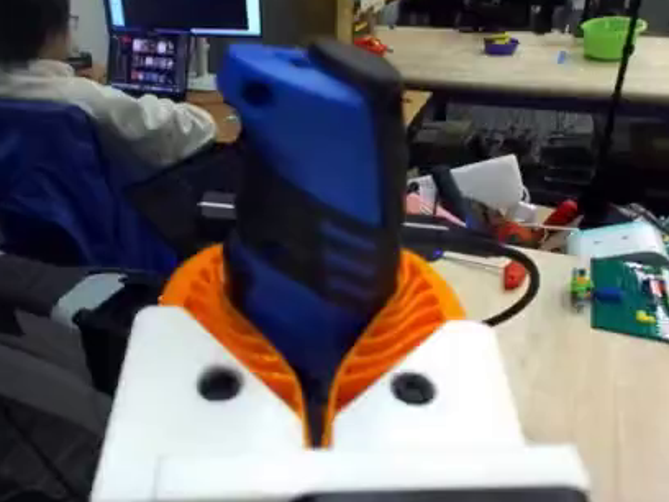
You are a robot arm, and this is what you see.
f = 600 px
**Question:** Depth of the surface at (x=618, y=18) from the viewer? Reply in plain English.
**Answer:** Around 2.34 m.

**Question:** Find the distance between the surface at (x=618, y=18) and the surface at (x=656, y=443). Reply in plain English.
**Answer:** Roughly 2.22 m.

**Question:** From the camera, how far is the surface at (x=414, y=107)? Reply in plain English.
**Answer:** 1.76 m from the camera.

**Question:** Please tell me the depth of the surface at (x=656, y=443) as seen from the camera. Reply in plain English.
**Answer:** The depth is 0.57 m.

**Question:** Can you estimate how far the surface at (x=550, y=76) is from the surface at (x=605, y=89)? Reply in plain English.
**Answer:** Close to 0.19 m.

